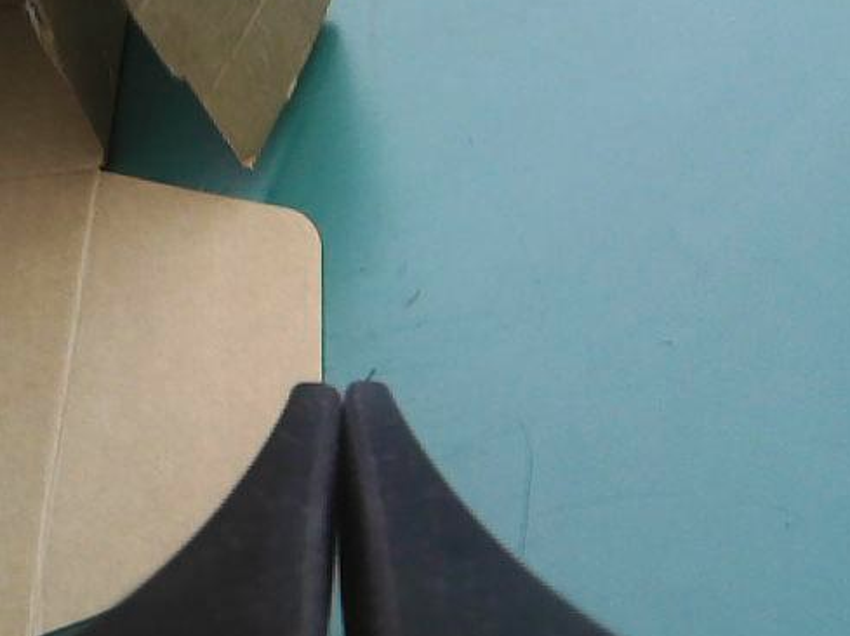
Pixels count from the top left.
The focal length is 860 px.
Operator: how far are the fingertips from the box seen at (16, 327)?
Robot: 9.8 in
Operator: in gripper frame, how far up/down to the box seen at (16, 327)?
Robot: down by 3.4 in
